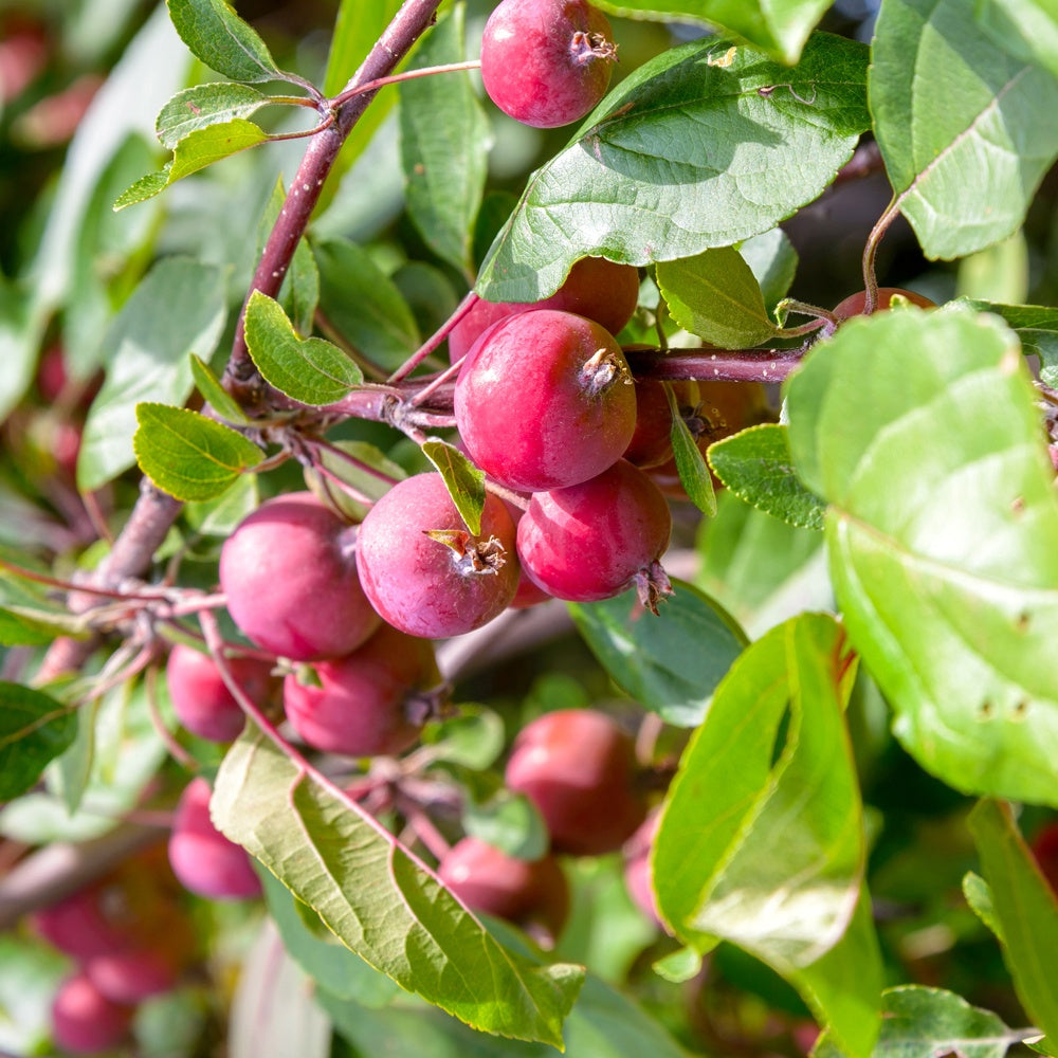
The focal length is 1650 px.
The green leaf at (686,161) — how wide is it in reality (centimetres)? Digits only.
3.1
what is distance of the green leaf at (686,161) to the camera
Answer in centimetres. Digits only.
25.9
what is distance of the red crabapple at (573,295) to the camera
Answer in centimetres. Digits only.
26.9
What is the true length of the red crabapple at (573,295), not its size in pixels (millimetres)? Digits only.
32
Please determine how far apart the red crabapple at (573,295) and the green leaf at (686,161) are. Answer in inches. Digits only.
1.1
